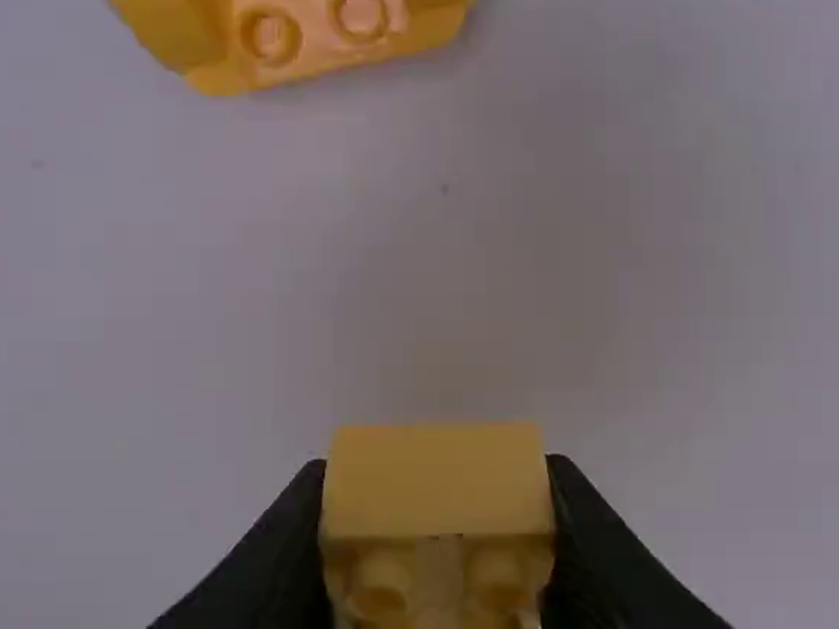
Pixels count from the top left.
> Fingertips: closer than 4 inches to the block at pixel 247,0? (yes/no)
Yes.
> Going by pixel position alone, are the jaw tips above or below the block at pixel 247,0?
Below.
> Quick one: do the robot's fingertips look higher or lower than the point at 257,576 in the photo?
Higher.
